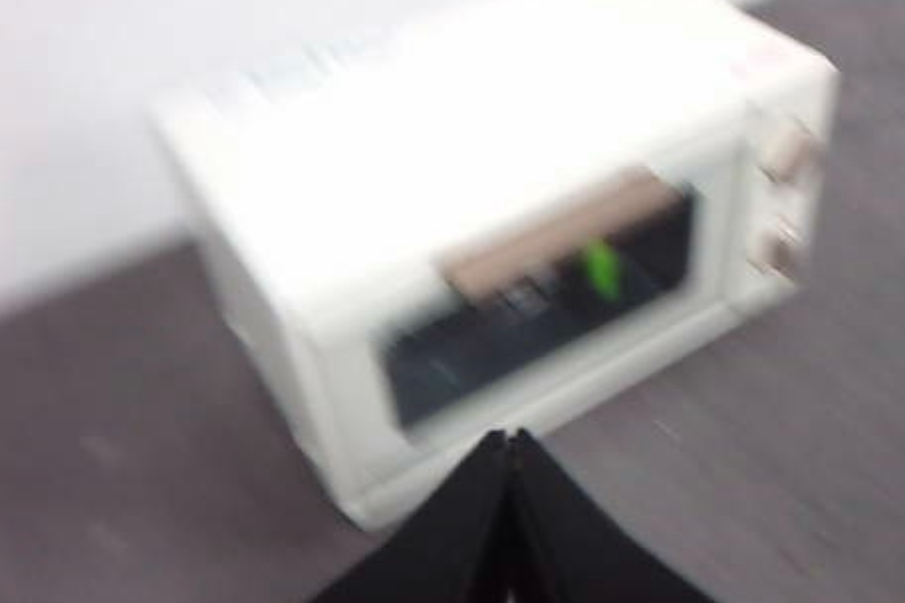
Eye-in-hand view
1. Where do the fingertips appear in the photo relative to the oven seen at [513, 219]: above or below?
below
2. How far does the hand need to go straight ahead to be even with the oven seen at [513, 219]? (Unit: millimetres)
about 340 millimetres
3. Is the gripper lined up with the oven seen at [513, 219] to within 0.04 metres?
no
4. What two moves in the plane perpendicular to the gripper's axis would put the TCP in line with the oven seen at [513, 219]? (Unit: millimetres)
right: 2 millimetres, down: 62 millimetres
